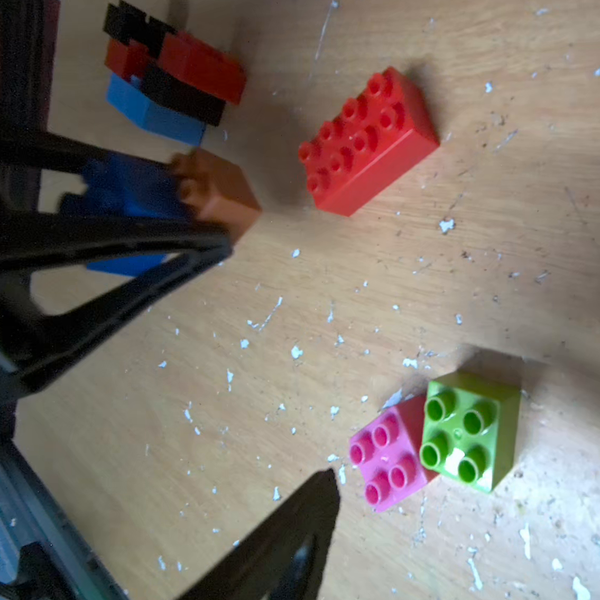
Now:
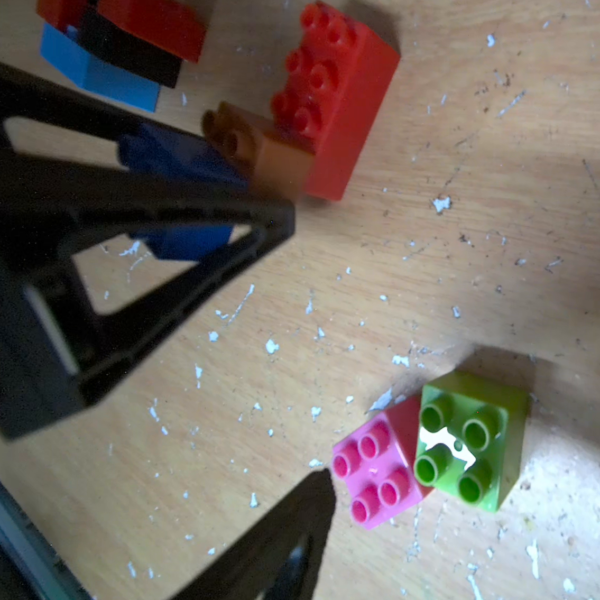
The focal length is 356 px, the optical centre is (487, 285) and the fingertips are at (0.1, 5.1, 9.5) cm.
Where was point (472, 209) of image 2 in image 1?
[472, 229]
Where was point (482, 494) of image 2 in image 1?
[478, 475]
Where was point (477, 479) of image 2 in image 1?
[473, 461]
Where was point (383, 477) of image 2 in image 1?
[393, 463]
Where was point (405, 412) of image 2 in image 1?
[412, 407]
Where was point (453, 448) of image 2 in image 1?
[454, 434]
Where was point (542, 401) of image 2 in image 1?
[532, 397]
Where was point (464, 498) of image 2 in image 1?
[462, 479]
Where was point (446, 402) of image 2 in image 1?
[448, 395]
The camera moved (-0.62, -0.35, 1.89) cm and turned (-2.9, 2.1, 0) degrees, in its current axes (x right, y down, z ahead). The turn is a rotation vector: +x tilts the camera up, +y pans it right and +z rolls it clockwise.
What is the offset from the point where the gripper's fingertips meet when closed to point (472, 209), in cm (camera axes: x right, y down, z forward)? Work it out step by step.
Same point in image 1: (472, 229)
Lens distortion: small
With the camera's turn undone = (472, 229) rotated by (2.9, -2.1, 0) degrees = (459, 210)
Shift in x = 459 - 472 = -13 px
Pixels from centre = 459 - 487 = -28 px
Depth = (focal length * move right - pixels from centre * move ahead) / shift = (356 * (-0.62) - (-28) * 1.89) / (-13) = (-220.72 - (-52.92)) / (-13) = -167.8 / (-13) = 12.9 cm
Right of the camera ≈ -0.6 cm
Down from the camera ≈ -2.6 cm
From the fingertips = (right, down, depth) - fingertips = (-0.6, -2.6, 12.9) - (0.1, 5.1, 9.5) = (-0.7, -7.7, 3.4) cm
Between the fingers? no
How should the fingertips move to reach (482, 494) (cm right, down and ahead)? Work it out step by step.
Same point in image 1: (478, 475)
Lens distortion: small
With the camera's turn undone = (478, 475) rotated by (2.9, -2.1, 0) degrees = (465, 453)
Shift in y = 453 - 494 = -41 px
Pixels from centre = 453 - 285 = 168 px
Depth = (focal length * move down - pixels from centre * move ahead) / shift = (356 * (-0.35) - 168 * 1.89) / (-41) = (-124.6 - 317.52) / (-41) = -442.12 / (-41) = 10.8 cm
Right of the camera ≈ -0.2 cm
Down from the camera ≈ 5.9 cm
From the fingertips = (right, down, depth) - fingertips = (-0.2, 5.9, 10.8) - (0.1, 5.1, 9.5) = (-0.3, 0.8, 1.3) cm
Between the fingers? maybe
